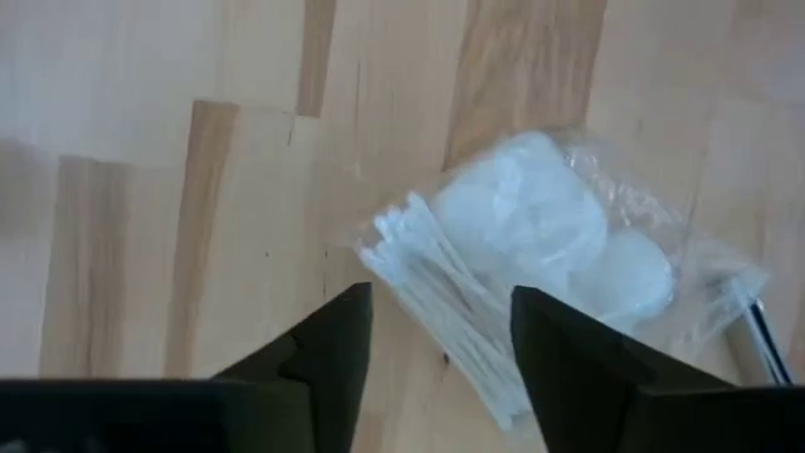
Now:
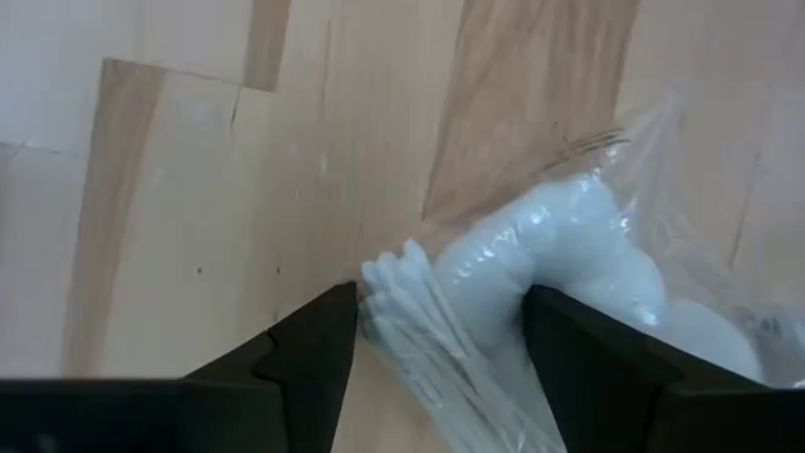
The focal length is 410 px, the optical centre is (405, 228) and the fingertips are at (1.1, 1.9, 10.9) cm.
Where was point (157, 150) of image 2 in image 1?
[235, 164]
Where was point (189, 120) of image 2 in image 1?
[257, 143]
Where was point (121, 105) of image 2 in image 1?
[207, 132]
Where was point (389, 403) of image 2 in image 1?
[413, 344]
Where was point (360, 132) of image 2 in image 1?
[384, 143]
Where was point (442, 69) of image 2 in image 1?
[447, 91]
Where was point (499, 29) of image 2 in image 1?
[491, 58]
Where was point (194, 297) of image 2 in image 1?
[264, 275]
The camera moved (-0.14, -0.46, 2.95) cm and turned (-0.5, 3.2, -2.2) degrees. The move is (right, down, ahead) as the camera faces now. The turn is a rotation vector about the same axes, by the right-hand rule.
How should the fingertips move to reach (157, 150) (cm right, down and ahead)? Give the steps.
Match in image 1: (235, 164)
Lens distortion: small
Without the rotation = (235, 164) rotated by (0.5, -3.2, 2.2) degrees = (210, 152)
Shift in x = 210 - 157 = 53 px
Pixels from centre = 210 - 405 = -195 px
Depth = (focal length × move right - pixels from centre × move ahead) / shift = (410 × (-0.14) - (-195) × 2.95) / 53 = (-57.4 - (-575.25)) / 53 = 517.85 / 53 = 9.8 cm
Right of the camera = (x - centre x) × depth / focal length = (157 - 405) × 9.8 / 410 = -5.9 cm
Down from the camera = (y - centre y) × depth / focal length = (150 - 228) × 9.8 / 410 = -1.9 cm
Offset = (right, down, depth) - fingertips = (-5.9, -1.9, 9.8) - (1.1, 1.9, 10.9) = (-7.0, -3.8, -1.1) cm
Would the fingertips close on that exact spot? no
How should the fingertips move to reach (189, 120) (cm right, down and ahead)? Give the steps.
Match in image 1: (257, 143)
Lens distortion: small
Without the rotation = (257, 143) rotated by (0.5, -3.2, 2.2) degrees = (234, 131)
Shift in x = 234 - 189 = 45 px
Pixels from centre = 234 - 405 = -171 px
Depth = (focal length × move right - pixels from centre × move ahead) / shift = (410 × (-0.14) - (-171) × 2.95) / 45 = (-57.4 - (-504.45)) / 45 = 447.05 / 45 = 9.9 cm
Right of the camera = (x - centre x) × depth / focal length = (189 - 405) × 9.9 / 410 = -5.2 cm
Down from the camera = (y - centre y) × depth / focal length = (120 - 228) × 9.9 / 410 = -2.6 cm
Offset = (right, down, depth) - fingertips = (-5.2, -2.6, 9.9) - (1.1, 1.9, 10.9) = (-6.3, -4.5, -1.0) cm
Would the fingertips close on that exact spot? no
